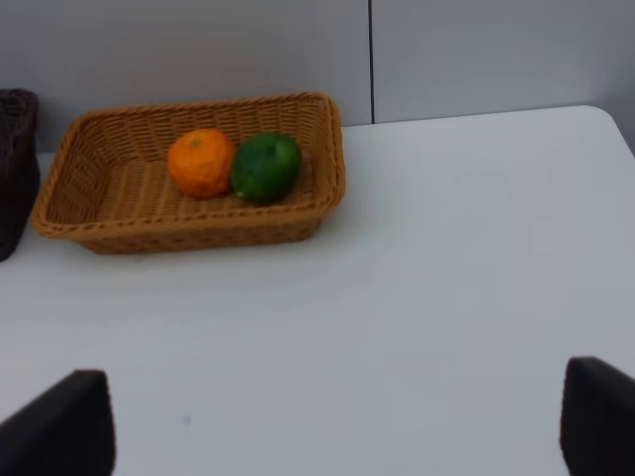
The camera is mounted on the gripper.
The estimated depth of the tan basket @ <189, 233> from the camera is 57.5 cm.
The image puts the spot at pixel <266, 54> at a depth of 65.5 cm.
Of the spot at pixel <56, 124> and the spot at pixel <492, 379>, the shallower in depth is the spot at pixel <492, 379>.
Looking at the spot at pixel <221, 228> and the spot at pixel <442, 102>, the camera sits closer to the spot at pixel <221, 228>.
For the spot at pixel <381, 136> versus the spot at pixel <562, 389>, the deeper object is the spot at pixel <381, 136>.
